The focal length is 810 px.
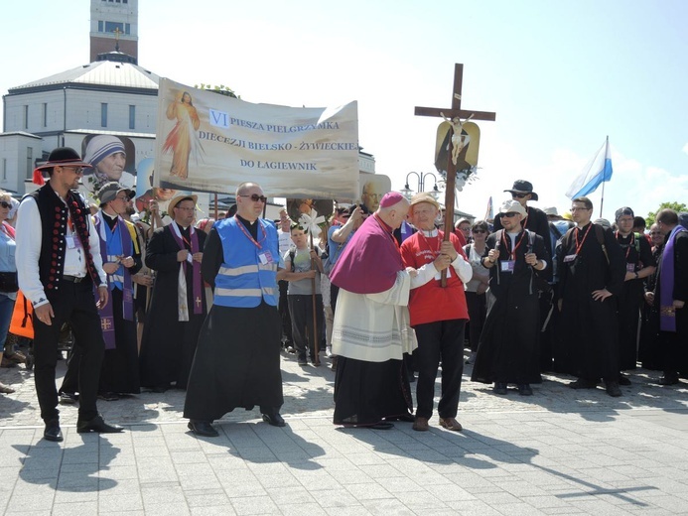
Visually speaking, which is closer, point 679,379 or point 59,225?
point 59,225

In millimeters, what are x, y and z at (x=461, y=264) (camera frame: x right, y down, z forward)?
(1023, 56, 7117)

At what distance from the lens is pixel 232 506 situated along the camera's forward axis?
15.9 feet

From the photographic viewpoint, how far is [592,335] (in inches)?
380

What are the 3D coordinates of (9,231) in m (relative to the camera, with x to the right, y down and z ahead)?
(-3.85, -0.30, 9.38)

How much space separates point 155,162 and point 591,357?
5542 millimetres

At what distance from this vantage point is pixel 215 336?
6941mm

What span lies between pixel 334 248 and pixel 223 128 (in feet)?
6.93

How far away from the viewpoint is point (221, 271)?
7070 mm

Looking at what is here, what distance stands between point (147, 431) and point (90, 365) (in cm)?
74

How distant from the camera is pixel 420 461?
19.8ft

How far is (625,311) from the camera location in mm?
10914

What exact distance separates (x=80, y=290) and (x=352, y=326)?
2.31 meters

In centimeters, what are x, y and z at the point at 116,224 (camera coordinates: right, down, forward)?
(-236, -35, 847)

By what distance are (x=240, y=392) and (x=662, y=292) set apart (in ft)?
20.0

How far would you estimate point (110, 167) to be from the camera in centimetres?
1173

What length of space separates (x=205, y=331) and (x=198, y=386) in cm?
47

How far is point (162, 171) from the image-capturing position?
919cm

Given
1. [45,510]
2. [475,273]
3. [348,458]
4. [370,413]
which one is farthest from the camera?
[475,273]

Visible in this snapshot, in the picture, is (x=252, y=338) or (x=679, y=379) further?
(x=679, y=379)

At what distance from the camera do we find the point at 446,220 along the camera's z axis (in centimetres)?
678

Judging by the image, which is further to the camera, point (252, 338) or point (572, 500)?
point (252, 338)

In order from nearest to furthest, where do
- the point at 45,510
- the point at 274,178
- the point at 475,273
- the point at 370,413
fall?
the point at 45,510
the point at 370,413
the point at 274,178
the point at 475,273
